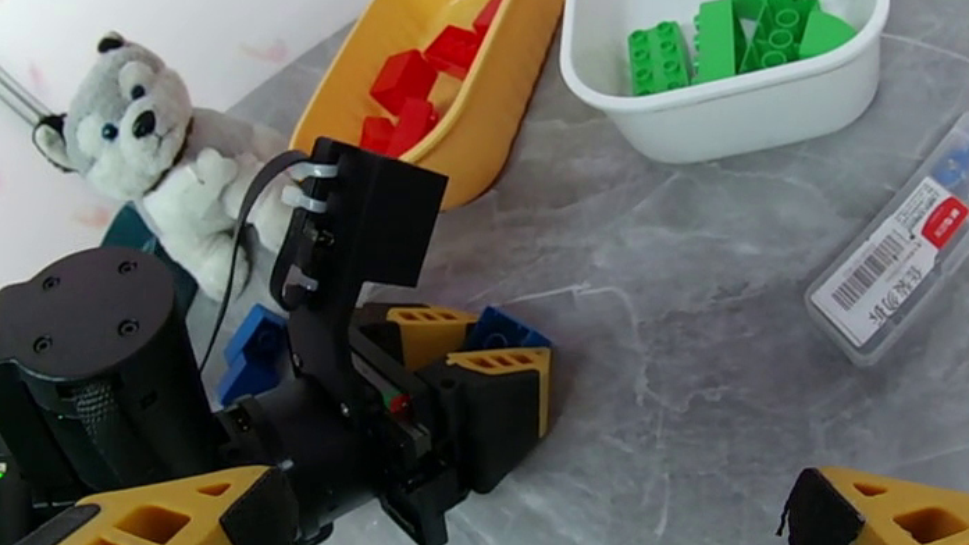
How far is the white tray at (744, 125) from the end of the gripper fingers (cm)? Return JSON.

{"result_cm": 19.9}

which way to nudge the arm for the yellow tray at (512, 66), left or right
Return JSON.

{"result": "left"}

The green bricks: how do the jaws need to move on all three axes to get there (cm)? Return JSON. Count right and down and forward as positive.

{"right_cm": 11.8, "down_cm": -5.2, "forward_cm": 27.0}

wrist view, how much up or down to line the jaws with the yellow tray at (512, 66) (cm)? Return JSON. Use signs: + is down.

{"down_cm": -0.7}

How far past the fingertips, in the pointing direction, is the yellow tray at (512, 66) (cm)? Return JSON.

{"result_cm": 29.4}

